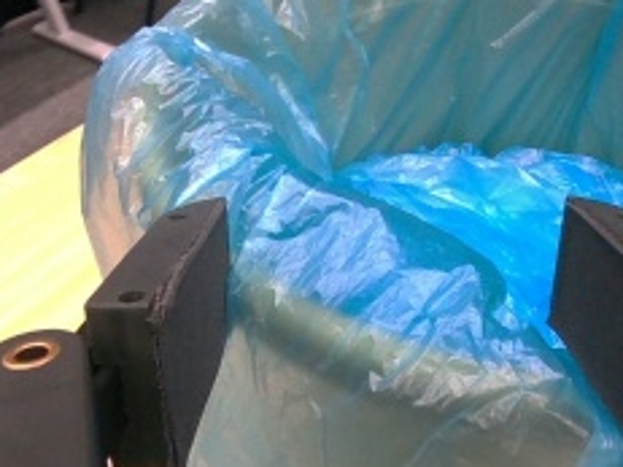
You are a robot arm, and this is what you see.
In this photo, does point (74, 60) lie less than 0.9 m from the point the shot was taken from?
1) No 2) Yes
1
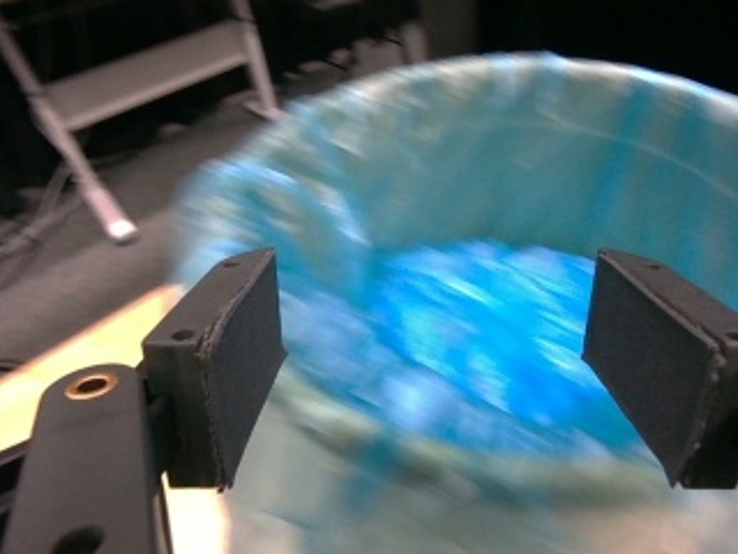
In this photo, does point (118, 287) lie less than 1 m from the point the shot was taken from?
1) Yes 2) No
2
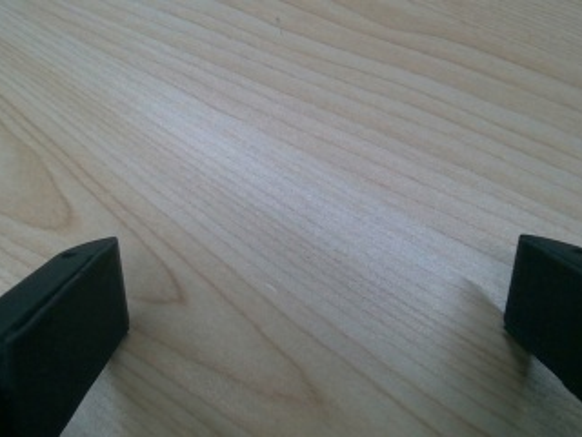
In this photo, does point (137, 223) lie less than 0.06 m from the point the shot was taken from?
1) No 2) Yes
1
